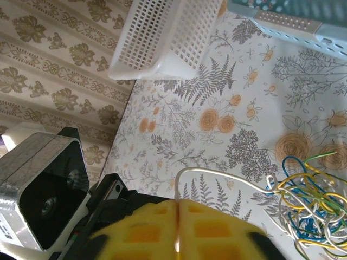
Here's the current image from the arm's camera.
The left-right offset of the white basket at 168,38 with respect to the end effector is 0.4 inches left.
In the camera picture, the vertical way to aim at the white basket at 168,38 is up.
From the lens, the white basket at 168,38 is about 12.9 inches away.
